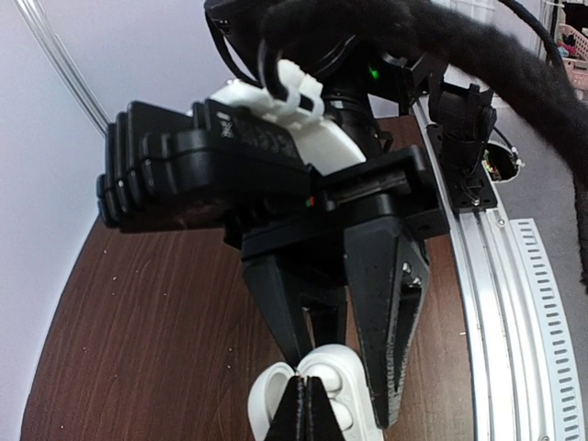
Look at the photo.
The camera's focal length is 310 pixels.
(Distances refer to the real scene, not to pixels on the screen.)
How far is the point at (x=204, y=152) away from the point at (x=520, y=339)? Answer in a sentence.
It comes to 36.2 cm.

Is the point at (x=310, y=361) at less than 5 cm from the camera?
no

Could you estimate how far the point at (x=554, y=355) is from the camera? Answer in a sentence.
That's 24.2 cm.

